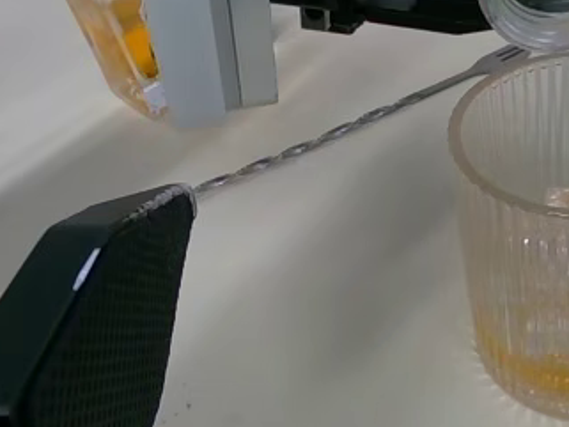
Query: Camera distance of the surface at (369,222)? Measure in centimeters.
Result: 29.1 cm.
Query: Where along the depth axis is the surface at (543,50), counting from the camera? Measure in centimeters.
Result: 21.1 cm.
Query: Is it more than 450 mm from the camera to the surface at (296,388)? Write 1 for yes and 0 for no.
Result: 0
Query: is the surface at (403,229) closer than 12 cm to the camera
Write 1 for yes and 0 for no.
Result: 0
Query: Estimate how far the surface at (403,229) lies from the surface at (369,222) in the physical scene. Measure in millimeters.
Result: 15 mm.
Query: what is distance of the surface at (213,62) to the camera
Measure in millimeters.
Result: 171 mm.
